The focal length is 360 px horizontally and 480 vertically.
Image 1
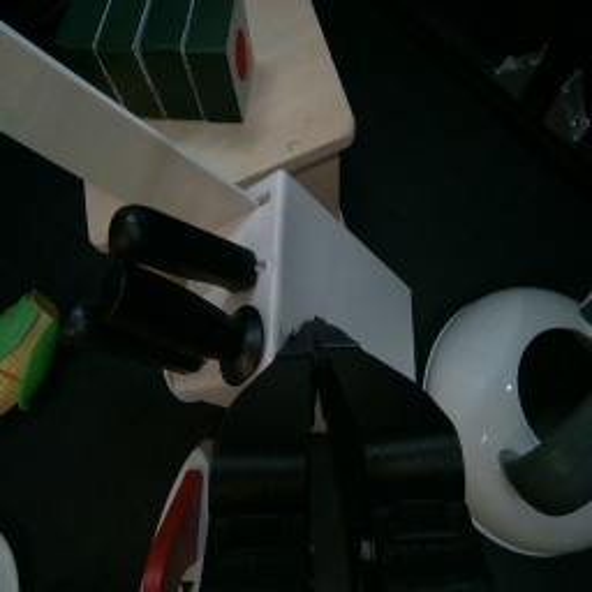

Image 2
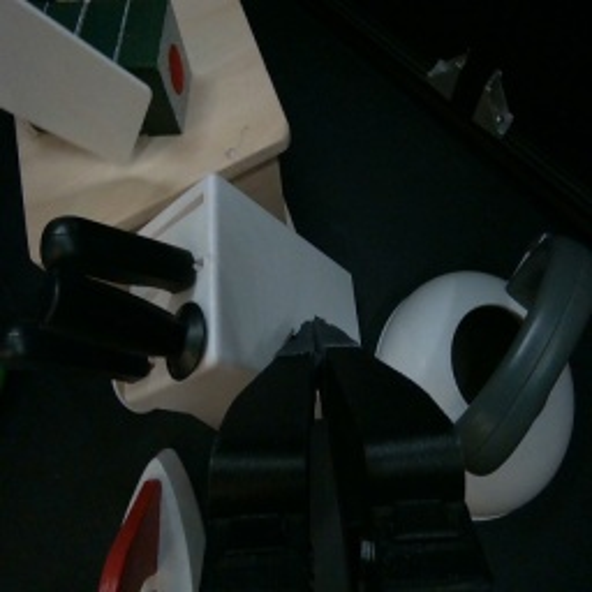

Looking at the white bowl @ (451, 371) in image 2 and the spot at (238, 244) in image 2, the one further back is the white bowl @ (451, 371) in image 2.
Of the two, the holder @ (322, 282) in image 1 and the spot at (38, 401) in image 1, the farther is the spot at (38, 401) in image 1.
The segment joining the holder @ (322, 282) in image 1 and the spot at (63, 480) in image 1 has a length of 23 cm.
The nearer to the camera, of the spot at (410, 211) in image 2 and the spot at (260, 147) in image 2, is the spot at (260, 147) in image 2.
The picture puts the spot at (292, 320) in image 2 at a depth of 18 cm.
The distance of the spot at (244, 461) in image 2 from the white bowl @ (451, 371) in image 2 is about 16 cm.
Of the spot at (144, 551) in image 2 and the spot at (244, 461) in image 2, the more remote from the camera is the spot at (144, 551) in image 2.
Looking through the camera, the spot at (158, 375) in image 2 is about 15 cm away.
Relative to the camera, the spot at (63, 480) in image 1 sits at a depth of 26 cm.
